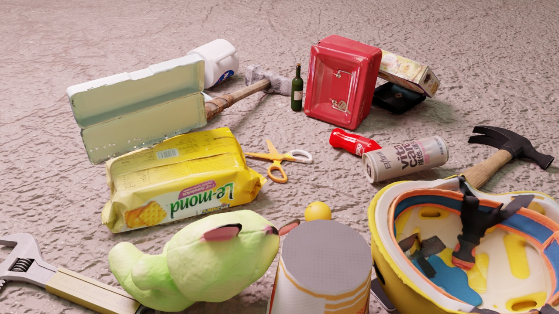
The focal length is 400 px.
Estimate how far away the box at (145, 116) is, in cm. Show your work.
Endpoints: (74, 118), (204, 80)
Real size: about 20.4 cm
Apparent size = sqrt((204 - 74)^2 + (118 - 80)^2) = 135 px
Distance from the camera = focal length * real size / apparent size = 400 * 20.4 / 135 = 60.4 cm
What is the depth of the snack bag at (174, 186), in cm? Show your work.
Endpoints: (101, 218), (266, 179)
Real size: about 27.3 cm
Apparent size = sqrt((266 - 101)^2 + (218 - 179)^2) = 170 px
Distance from the camera = focal length * real size / apparent size = 400 * 27.3 / 170 = 64.2 cm
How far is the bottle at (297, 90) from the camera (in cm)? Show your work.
Endpoints: (298, 63), (295, 111)
Real size: about 10.2 cm
Apparent size = sqrt((298 - 295)^2 + (111 - 63)^2) = 48 px
Distance from the camera = focal length * real size / apparent size = 400 * 10.2 / 48 = 85.0 cm
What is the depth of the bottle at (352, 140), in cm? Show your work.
Endpoints: (332, 130), (381, 148)
Real size: about 9.6 cm
Apparent size = sqrt((381 - 332)^2 + (148 - 130)^2) = 52 px
Distance from the camera = focal length * real size / apparent size = 400 * 9.6 / 52 = 73.8 cm
